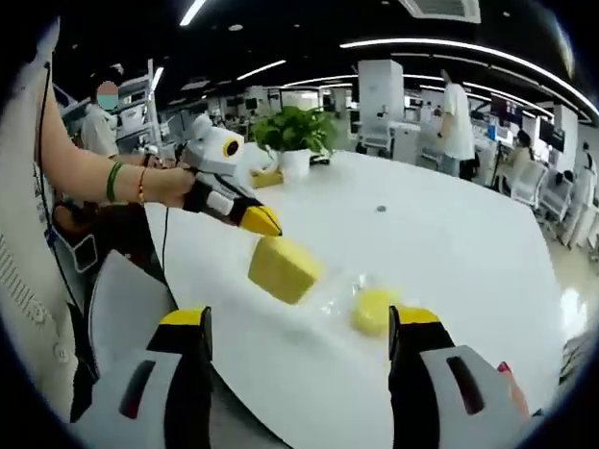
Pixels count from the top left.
Q1. For this image, determine the depth of the wrapped block @ (374, 310). [cm] No need to be exact.
A1. 28 cm.

Q2. How far from the camera would you say the surface at (254, 108) is? [cm] No need to be exact.
A2. 517 cm.

Q3. Compute the norm of the vector from the potted plant @ (294, 136) to the larger block @ (284, 269). [cm] No need to be exact.
A3. 67 cm.

Q4. How far from the table @ (452, 252) is the wrapped block @ (374, 310)? [cm] No need to be exact.
A4. 30 cm.

Q5. Determine whether the potted plant @ (294, 136) is located at a distance greater than 40 cm from the camera. (Y/N)
A5. Y.

Q6. What's the distance to the larger block @ (284, 269) from the camera position? [cm] No need to be exact.
A6. 24 cm.

Q7. Which is nearest the camera out of the surface at (170, 235) and the surface at (346, 113)?
A7. The surface at (170, 235).

Q8. how far away is the table @ (452, 252) from the camera in this shot
[cm] No need to be exact.
A8. 40 cm.

